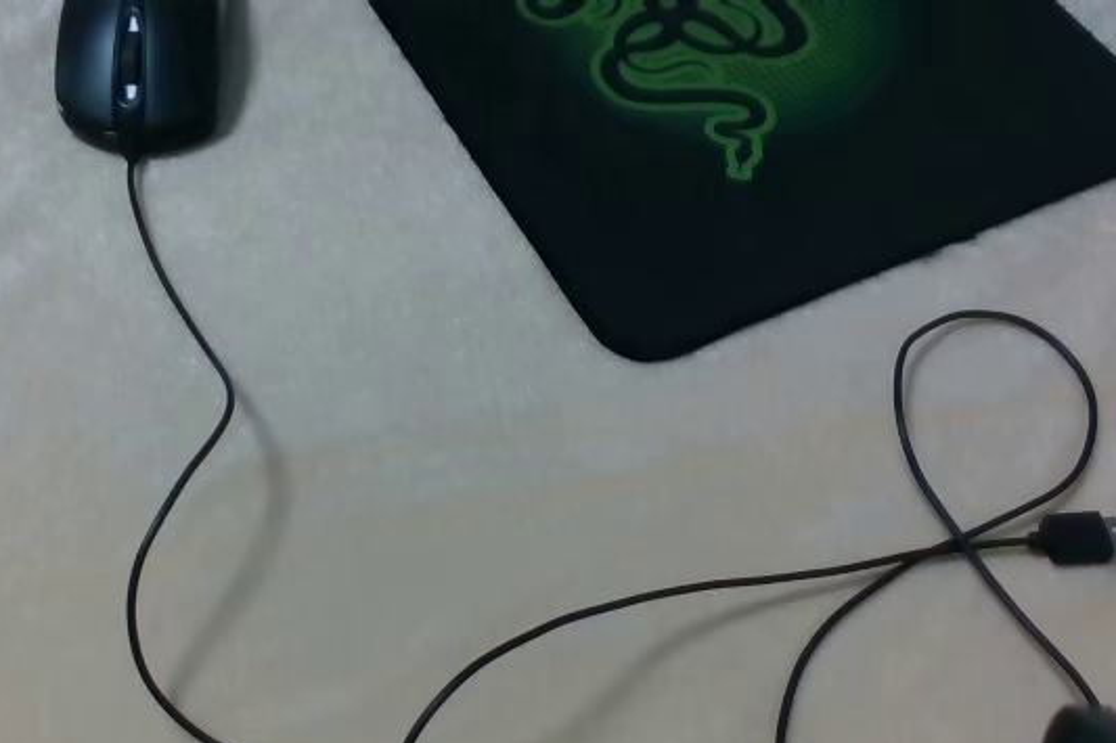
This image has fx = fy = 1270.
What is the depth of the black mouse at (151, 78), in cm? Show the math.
Physical span ~ 5.8 cm
Edge pixels: (55, 78), (218, 78)
Apparent span = 218 - 55 = 163 px
Distance = focal length * physical span / apparent span = 1270 * 5.8 / 163 = 45.2 cm
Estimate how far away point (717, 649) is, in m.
0.365
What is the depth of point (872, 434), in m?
0.405
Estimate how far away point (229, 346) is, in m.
0.420
